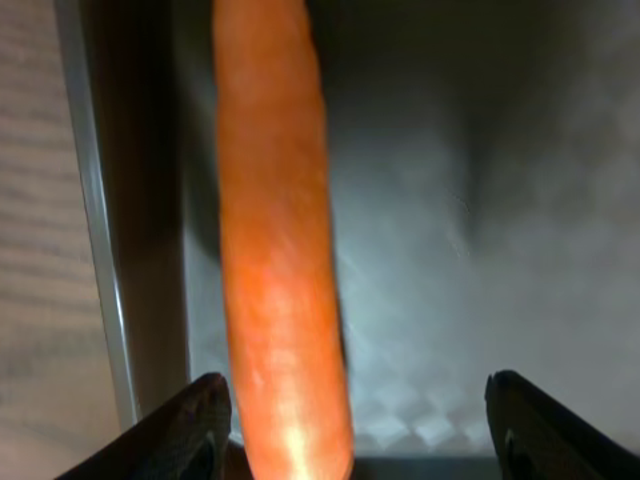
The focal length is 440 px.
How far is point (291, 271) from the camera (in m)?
0.090
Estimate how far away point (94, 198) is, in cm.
8.7
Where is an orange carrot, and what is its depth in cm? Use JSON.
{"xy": [290, 380], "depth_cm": 9.9}
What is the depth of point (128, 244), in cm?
9.6
